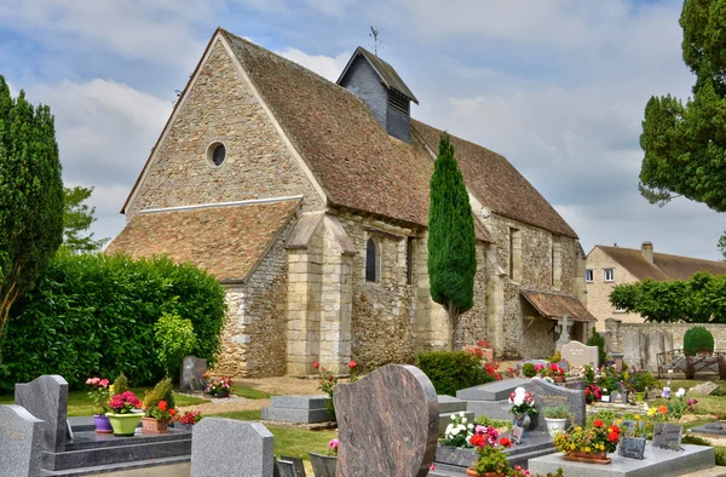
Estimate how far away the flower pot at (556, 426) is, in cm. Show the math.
Edge pixels: (545, 420), (567, 420)
True size ≈ 31.0 cm
Size in pixels = 567 - 545 = 22 px
Focal length ≈ 800 px
Depth = focal length × true size / size in pixels = 800 × 31.0 / 22 = 1127.3 cm
